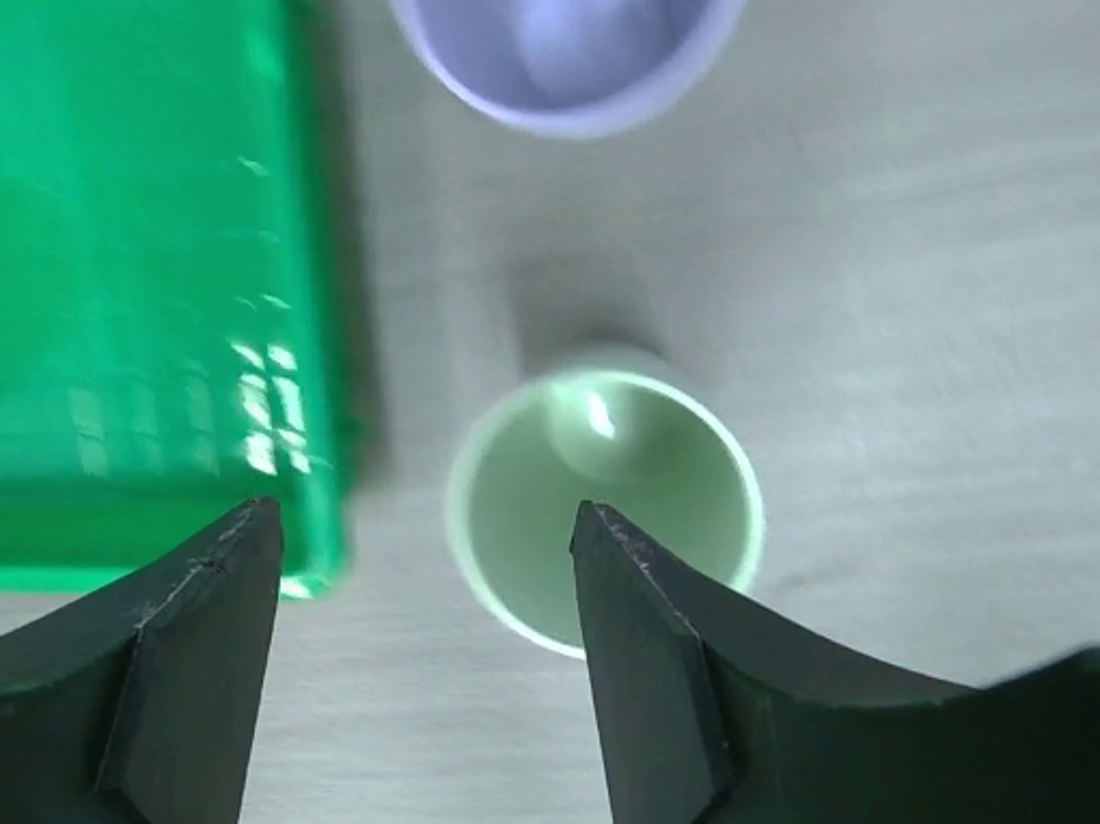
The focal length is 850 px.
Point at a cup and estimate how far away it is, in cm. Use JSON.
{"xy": [568, 20], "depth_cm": 28.4}
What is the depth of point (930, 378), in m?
0.29
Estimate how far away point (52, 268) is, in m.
0.35
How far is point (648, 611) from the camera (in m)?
0.10
